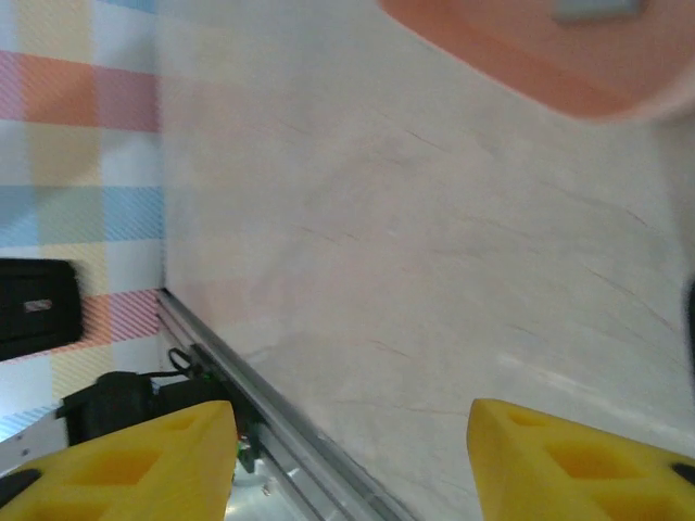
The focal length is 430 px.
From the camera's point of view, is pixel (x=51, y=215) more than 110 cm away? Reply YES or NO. NO.
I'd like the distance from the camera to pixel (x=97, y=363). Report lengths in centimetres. About 70.7 cm from the camera.
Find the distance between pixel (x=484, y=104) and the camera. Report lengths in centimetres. Estimated at 18.5 cm.
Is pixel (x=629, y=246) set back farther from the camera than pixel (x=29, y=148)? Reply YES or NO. NO.
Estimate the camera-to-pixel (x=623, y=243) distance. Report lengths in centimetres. Maybe 14.6 cm.
